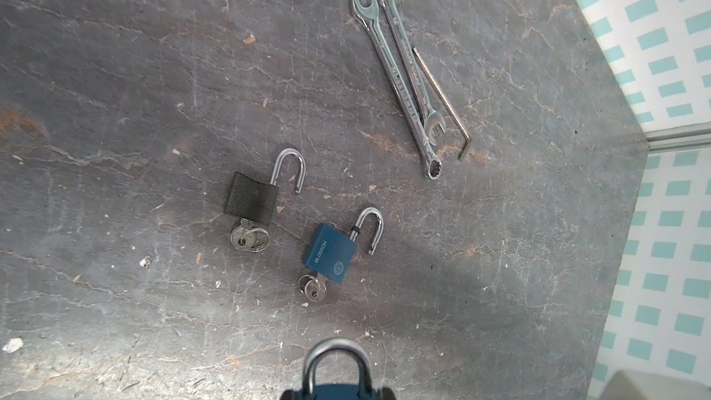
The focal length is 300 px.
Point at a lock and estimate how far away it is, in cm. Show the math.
Location: (251, 201)
Endpoints: (231, 241), (289, 148)
Size in pixels = sqrt((289 - 231)**2 + (241 - 148)**2) = 110 px
Physical size ~ 7.8 cm
Depth = focal length * physical size / size in pixels = 300 * 7.8 / 110 = 21.3 cm
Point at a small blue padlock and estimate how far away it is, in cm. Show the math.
Location: (331, 253)
Endpoints: (319, 228), (350, 262)
Size in pixels = sqrt((350 - 319)**2 + (262 - 228)**2) = 46 px
Physical size ~ 3.8 cm
Depth = focal length * physical size / size in pixels = 300 * 3.8 / 46 = 24.8 cm
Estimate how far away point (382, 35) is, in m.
0.255
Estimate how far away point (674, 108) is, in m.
0.551
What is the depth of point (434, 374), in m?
0.330
